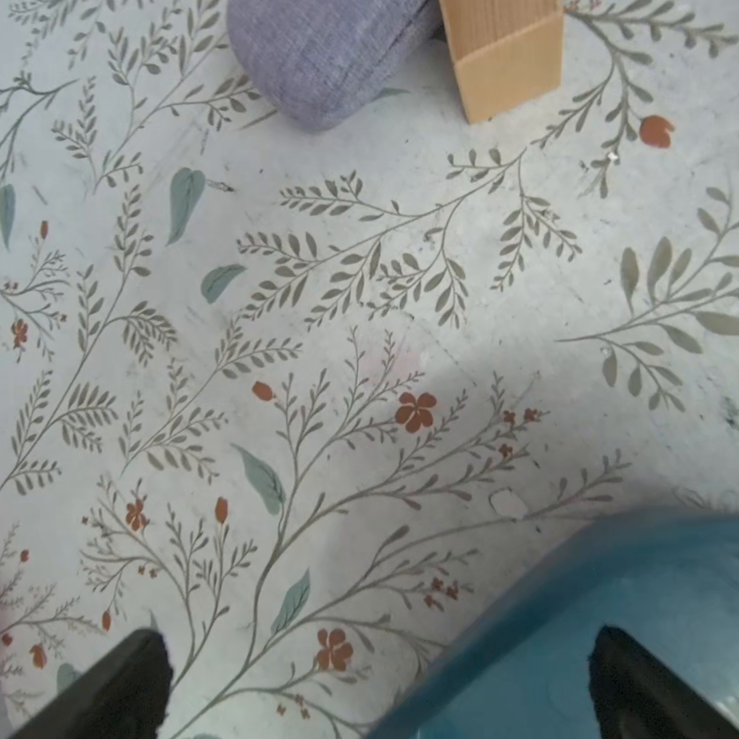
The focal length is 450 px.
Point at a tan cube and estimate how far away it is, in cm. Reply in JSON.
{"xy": [502, 35], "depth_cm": 11.4}
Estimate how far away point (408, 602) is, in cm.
15.6
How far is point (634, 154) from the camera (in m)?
0.13
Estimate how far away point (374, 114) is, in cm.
15.9
